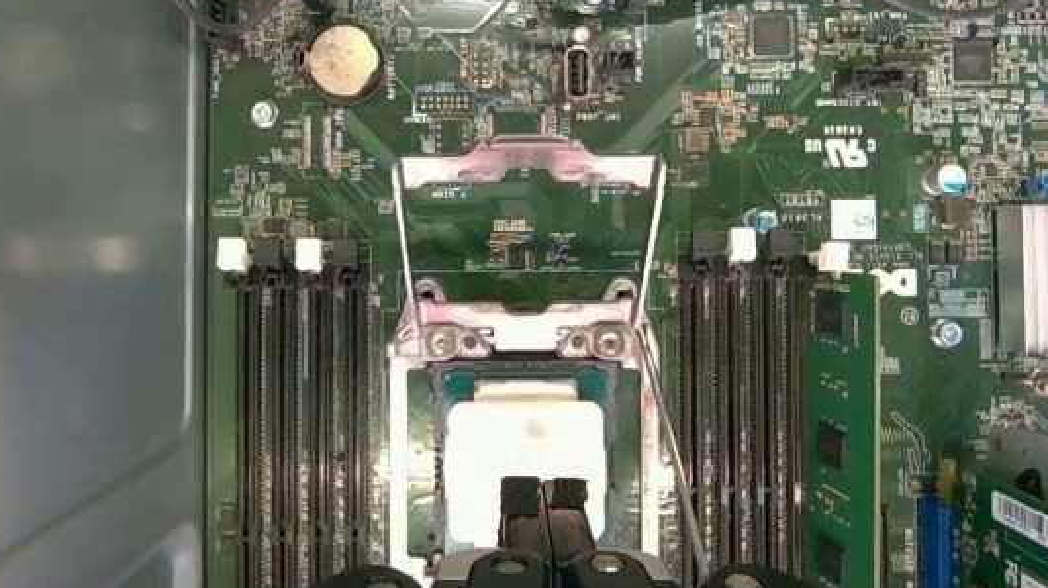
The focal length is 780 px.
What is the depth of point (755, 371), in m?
0.217
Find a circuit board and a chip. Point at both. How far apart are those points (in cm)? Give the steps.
Circuit board: at (808, 116), depth ≈ 22.2 cm
Chip: at (772, 28), depth ≈ 22.3 cm
Gap across the image ≈ 2.7 cm
Depth gap = 22.3 - 22.2 = 0.1 cm
Distance = √(gap across the image² + depth gap²) = √(2.7² + 0.1²) = 2.7 cm
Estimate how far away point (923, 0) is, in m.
0.224
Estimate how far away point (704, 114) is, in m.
0.223
